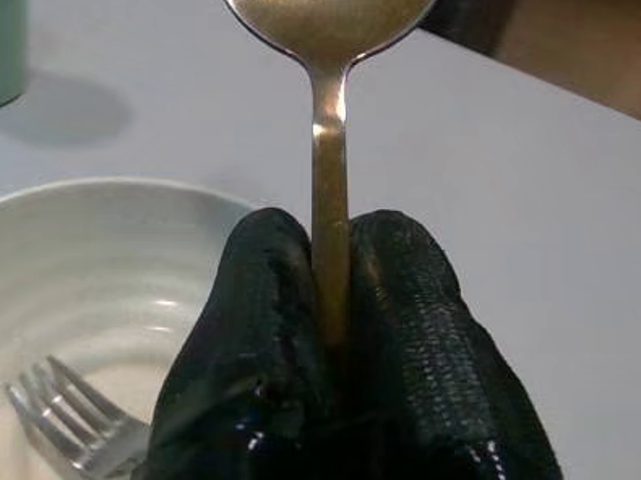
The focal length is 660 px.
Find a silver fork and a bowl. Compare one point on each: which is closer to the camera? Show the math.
Silver fork: pixel (80, 420), depth ~ 21.5 cm
Bowl: pixel (90, 271), depth ~ 24.1 cm
Depths: 21.5 < 24.1
Answer: silver fork
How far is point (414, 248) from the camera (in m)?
0.085
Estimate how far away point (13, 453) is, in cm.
20.2
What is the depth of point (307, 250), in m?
0.094
